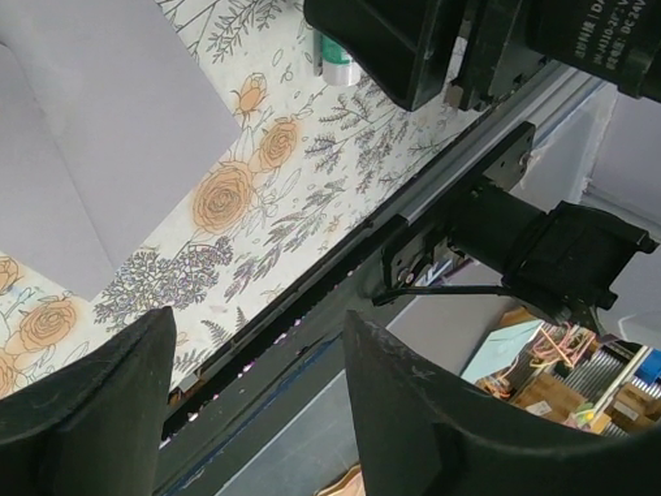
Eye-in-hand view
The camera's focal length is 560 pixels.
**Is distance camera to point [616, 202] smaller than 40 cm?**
No

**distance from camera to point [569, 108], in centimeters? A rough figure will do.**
60

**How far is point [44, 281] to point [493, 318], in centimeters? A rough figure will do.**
69

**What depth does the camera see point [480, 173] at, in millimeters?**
497

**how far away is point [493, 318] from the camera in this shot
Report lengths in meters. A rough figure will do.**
0.82

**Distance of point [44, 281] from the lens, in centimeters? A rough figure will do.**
23

